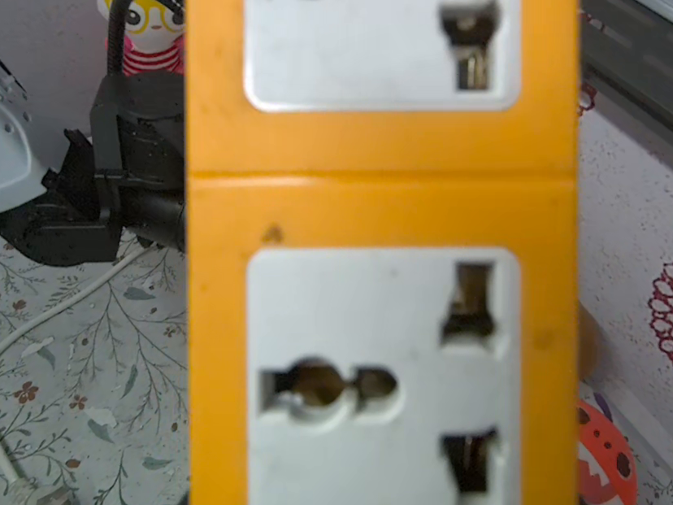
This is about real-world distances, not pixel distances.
Prompt: Say how far point <436, 12> is from point <36, 237>.
Response: roughly 40.8 centimeters

Prompt: Say how far point <51, 134> is from point <113, 376>.
Response: roughly 28.1 centimeters

Prompt: Say how far point <664, 498> is from point <307, 321>.
Response: roughly 71.8 centimeters

Prompt: does point <36, 237> sit closer to the lens than point <436, 12> does
Response: no

Prompt: Depth estimate for point <307, 321>, please.
Response: roughly 6.9 centimeters

Prompt: Camera-to-point <51, 134> range?
Response: roughly 37.5 centimeters

Prompt: How far is point <664, 498> from me, looking through this camera?
Response: roughly 62.3 centimeters

